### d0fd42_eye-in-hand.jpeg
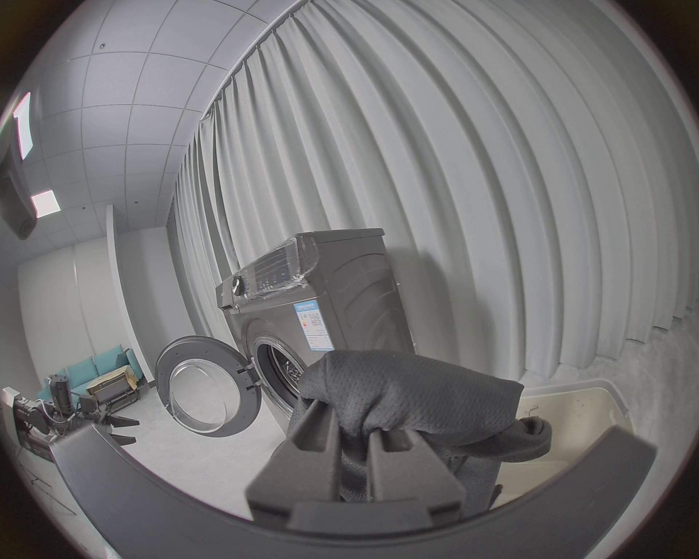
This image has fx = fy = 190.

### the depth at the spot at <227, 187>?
Roughly 52.8 inches.

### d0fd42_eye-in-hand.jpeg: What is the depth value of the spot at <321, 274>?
14.5 inches.

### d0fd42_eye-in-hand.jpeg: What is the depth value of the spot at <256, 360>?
24.7 inches.

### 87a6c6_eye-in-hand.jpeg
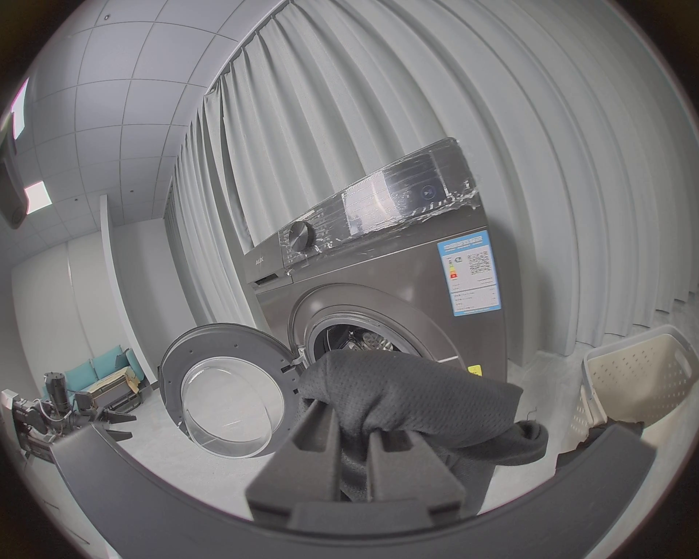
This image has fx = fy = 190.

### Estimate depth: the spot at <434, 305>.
Estimated at 10.5 inches.

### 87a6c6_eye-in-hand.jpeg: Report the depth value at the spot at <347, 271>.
Depth: 12.9 inches.

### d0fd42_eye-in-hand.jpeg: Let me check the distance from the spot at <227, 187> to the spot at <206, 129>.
Looks like 35.8 inches.

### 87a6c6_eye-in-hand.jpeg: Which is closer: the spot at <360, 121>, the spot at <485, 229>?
That would be the spot at <485, 229>.

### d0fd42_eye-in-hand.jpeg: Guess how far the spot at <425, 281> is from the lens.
Estimated at 32.8 inches.

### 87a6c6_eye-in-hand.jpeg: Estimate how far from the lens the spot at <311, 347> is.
It's 18.5 inches away.

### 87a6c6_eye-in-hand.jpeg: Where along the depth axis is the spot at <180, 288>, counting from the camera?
That's 116.7 inches.

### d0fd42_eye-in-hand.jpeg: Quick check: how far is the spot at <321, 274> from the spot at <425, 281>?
24.2 inches

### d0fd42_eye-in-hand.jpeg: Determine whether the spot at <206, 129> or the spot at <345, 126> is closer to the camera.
The spot at <345, 126> is in front.

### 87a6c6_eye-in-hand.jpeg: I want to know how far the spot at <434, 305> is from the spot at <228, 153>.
Roughly 70.5 inches.

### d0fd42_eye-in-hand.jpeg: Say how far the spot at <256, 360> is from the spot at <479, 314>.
About 37.4 inches.

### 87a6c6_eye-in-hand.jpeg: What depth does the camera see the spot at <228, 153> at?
Maybe 47.1 inches.

